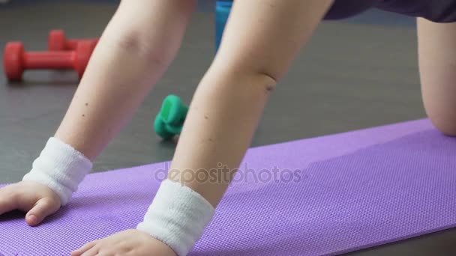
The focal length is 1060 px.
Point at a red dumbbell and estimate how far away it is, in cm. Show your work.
Location: (45, 59)
Endpoints: (3, 61), (90, 55)
Apparent size = √((90 - 3)² + (61 - 55)²) = 87 px
True size ≈ 18.7 cm
Distance from the camera = focal length · true size / apparent size = 1060 · 18.7 / 87 = 227.8 cm
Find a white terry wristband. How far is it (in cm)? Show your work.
Location: (59, 168)
Endpoints: (36, 159), (82, 179)
Apparent size = √((82 - 36)² + (179 - 159)²) = 50 px
True size ≈ 6.0 cm
Distance from the camera = focal length · true size / apparent size = 1060 · 6.0 / 50 = 127.2 cm
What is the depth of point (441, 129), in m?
1.67
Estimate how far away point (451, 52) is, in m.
1.62
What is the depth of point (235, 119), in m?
1.12
